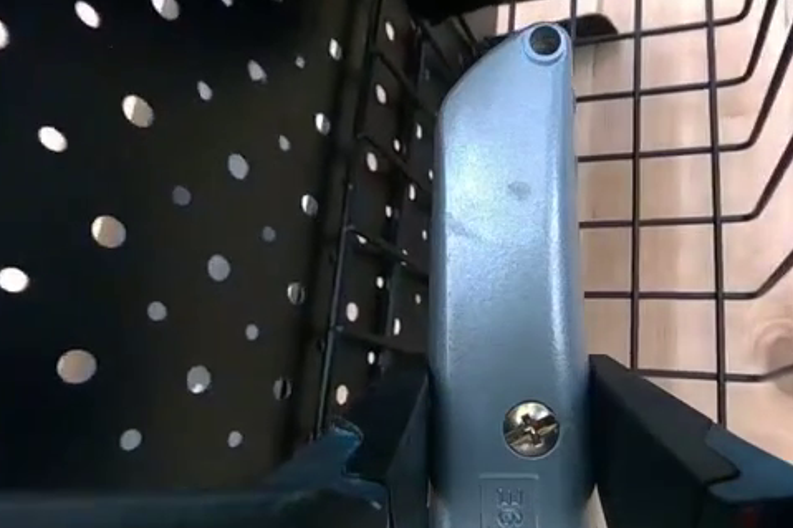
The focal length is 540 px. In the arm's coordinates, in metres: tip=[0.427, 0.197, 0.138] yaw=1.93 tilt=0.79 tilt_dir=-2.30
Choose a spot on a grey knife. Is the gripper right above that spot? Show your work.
Grey knife: at (495, 298)
Spot straight below the gripper: (519, 380)
Gap right in the image ≈ 0.010 m (measured in the arm's xy plane; from this camera angle, the point appears left of the landing spot)
Gap up in the image ≈ 0.006 m
Image right, in the arm's axes = (cos(yaw), sin(yaw)) = (cos(1.93), sin(1.93)) = (-0.352, 0.936)
Image up, in the arm's axes = (-sin(yaw), cos(yaw)) = (-0.936, -0.352)
Move = gap right × image right + gap up × image up = 0.010 × (-0.352, 0.936) + 0.006 × (-0.936, -0.352) = (-0.009, 0.007) m
Target = tip + move = (0.427, 0.197) + (-0.009, 0.007) = (0.418, 0.204) m
Length of the move = √((-0.009)² + 0.007²) = 0.011 m
Lined up (within 0.02 m)? 0.011 < 0.02, so yes
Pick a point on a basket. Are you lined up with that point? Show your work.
Basket: at (730, 232)
Spot straight below the gripper: (519, 380)
Gap right in the image ≈ 0.050 m
Gap up in the image ≈ 0.079 m
Image right, in the arm's axes = (cos(yaw), sin(yaw)) = (cos(1.93), sin(1.93)) = (-0.352, 0.936)
Image up, in the arm's axes = (-sin(yaw), cos(yaw)) = (-0.936, -0.352)
Move = gap right × image right + gap up × image up = 0.050 × (-0.352, 0.936) + 0.079 × (-0.936, -0.352) = (-0.092, 0.019) m
Target = tip + move = (0.427, 0.197) + (-0.092, 0.019) = (0.335, 0.216) m
Length of the move = √((-0.092)² + 0.019²) = 0.094 m
Lined up (within 0.02 m)? 0.094 ≥ 0.02, so no
